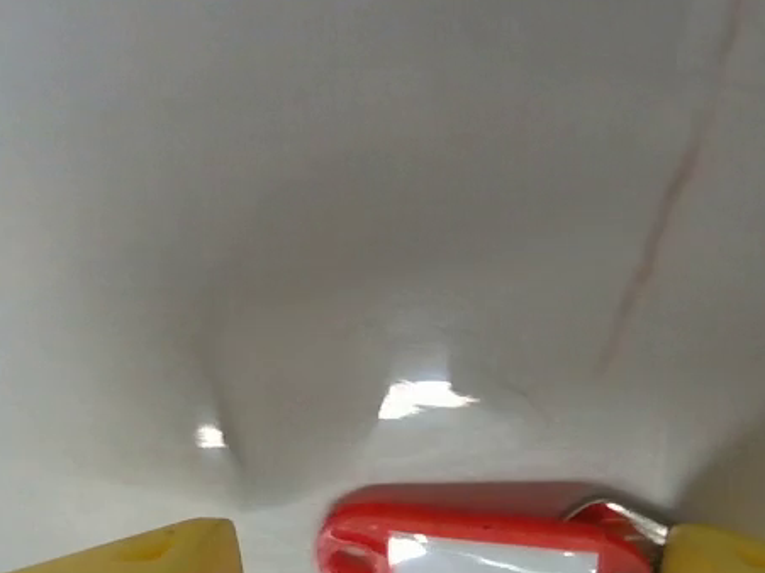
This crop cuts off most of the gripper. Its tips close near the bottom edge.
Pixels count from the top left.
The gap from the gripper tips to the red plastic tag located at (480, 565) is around 0.5 cm.
